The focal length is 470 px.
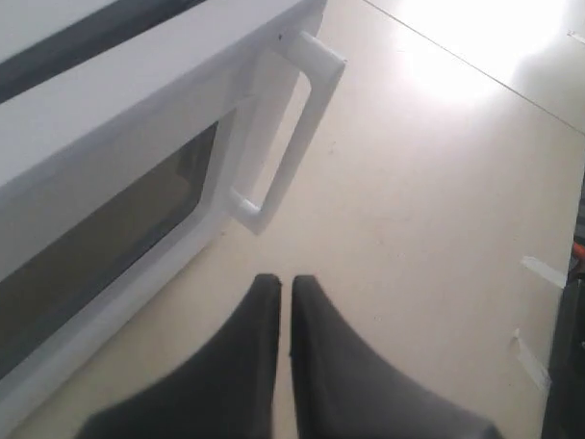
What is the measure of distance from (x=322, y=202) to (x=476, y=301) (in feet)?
0.598

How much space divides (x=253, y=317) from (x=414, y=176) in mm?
482

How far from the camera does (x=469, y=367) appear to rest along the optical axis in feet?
1.436

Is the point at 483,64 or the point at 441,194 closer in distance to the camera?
the point at 441,194

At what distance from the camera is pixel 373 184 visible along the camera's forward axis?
51.9 cm

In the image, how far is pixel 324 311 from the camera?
94 mm

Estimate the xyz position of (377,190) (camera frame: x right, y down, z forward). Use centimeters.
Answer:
(9.3, -3.2, 51.6)

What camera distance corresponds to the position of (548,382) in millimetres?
455

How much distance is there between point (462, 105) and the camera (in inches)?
25.48

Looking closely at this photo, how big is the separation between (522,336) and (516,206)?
0.168 m

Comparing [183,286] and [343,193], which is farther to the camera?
[343,193]

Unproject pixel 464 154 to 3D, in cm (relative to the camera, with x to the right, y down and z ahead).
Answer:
(21.6, -8.2, 59.4)

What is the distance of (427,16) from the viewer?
0.750 meters

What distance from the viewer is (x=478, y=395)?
1.399ft

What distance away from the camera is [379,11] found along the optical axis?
71.7cm

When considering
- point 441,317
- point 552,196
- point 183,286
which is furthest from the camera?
point 552,196

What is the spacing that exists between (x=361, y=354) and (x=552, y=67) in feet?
2.832

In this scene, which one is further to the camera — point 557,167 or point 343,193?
point 557,167

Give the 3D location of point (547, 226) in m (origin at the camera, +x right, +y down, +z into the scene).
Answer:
(0.304, 0.008, 0.568)

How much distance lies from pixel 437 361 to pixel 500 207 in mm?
225

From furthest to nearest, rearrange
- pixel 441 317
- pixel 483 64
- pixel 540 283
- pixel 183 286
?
pixel 483 64 > pixel 540 283 > pixel 441 317 > pixel 183 286

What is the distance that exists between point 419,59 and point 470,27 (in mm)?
169

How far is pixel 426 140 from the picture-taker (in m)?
0.587
